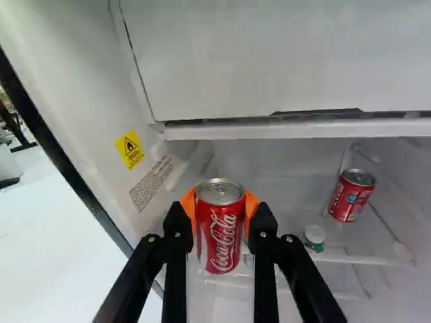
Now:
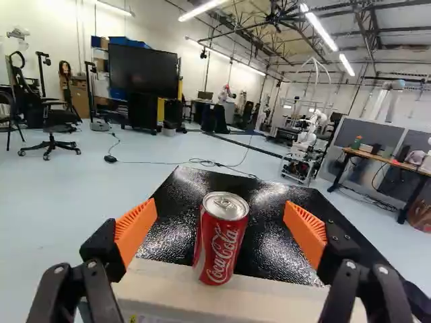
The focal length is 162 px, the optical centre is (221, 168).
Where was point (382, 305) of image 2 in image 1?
on the gripper
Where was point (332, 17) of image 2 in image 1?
out of view
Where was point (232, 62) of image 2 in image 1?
out of view
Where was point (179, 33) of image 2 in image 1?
out of view
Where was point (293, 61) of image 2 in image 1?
out of view
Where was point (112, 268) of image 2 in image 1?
on the gripper
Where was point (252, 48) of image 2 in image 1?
out of view
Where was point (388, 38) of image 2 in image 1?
out of view
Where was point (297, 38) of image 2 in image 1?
out of view
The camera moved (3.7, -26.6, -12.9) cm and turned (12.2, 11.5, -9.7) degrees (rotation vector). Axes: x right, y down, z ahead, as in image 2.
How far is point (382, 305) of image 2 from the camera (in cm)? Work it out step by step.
In image 1: it moves with the camera, so can't triangulate
Depth by eye: about 8.1 cm
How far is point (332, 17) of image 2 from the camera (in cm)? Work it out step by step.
In image 1: out of view, so can't triangulate
Depth by eye: about 471.7 cm
